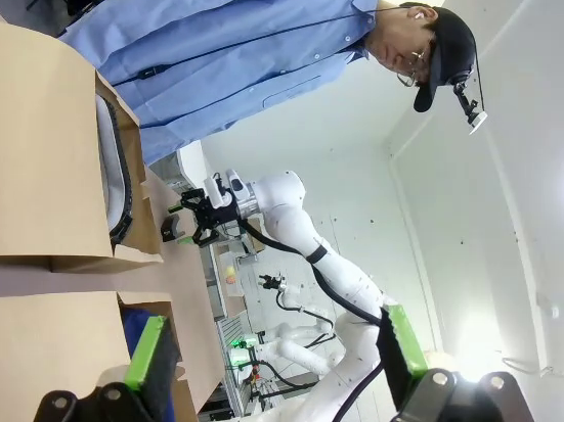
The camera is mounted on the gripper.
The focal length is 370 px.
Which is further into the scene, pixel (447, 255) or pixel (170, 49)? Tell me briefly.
Farther: pixel (447, 255)
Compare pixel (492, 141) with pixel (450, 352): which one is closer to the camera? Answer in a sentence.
Pixel (492, 141) is in front.
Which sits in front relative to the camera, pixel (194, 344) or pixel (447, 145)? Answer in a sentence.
Pixel (194, 344) is nearer.
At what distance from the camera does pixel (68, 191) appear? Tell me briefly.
About 31 centimeters.
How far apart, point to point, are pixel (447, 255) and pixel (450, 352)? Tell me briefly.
approx 95 centimeters
